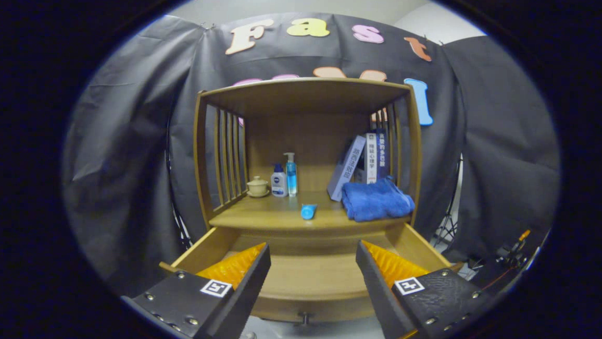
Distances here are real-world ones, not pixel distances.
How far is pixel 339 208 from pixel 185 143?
2.430ft

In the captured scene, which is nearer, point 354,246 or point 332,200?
point 354,246

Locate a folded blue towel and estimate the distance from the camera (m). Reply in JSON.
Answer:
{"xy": [377, 201], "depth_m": 0.363}

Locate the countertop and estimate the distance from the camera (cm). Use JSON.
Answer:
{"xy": [270, 218], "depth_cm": 42.8}

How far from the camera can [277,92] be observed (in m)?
0.428

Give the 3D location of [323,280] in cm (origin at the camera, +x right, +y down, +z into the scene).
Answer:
(4.4, 28.7, 30.7)

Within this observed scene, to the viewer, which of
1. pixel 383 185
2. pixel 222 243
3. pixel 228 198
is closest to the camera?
pixel 222 243

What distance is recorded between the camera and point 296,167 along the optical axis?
2.375ft

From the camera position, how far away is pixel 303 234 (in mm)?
518

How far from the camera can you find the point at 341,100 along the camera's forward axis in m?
0.504

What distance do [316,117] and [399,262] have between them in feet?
2.285

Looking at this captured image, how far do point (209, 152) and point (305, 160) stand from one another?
0.452m

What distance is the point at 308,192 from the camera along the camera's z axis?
0.703 metres

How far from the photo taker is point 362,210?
0.362m

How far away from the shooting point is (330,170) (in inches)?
28.25

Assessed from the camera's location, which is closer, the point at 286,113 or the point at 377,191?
the point at 377,191

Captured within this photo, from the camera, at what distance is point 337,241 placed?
481mm

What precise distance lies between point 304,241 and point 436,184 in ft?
2.601

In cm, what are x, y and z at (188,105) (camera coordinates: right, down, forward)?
(-55.9, -36.9, 64.8)
